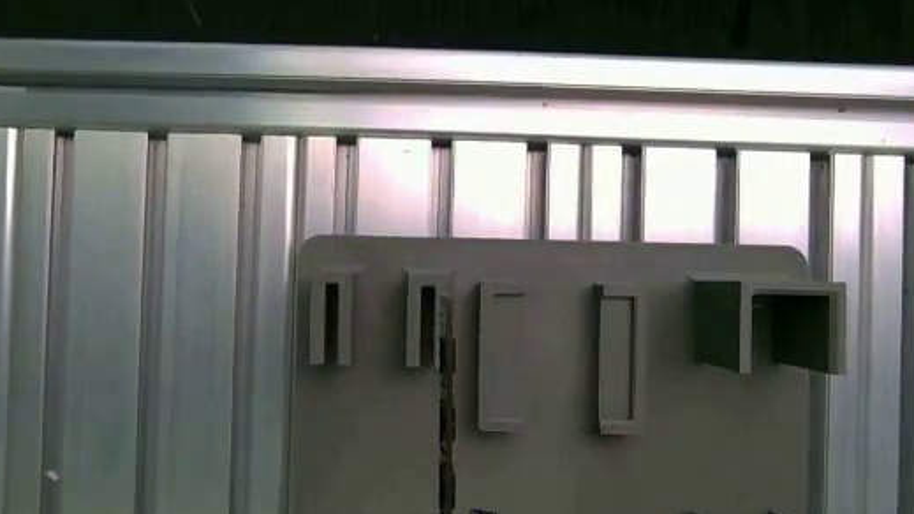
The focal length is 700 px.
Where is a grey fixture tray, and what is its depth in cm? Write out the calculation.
Pixel: (634, 463)
Edge pixels: (290, 427), (808, 444)
Size in the image = √((808 − 290)² + (444 − 427)²) = 518 px
Actual size ≈ 21.1 cm
Distance = focal length × actual size ÷ size in the image = 700 × 21.1 ÷ 518 = 28.5 cm
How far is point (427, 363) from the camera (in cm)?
27.1
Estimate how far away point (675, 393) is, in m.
0.282
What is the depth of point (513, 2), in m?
1.099
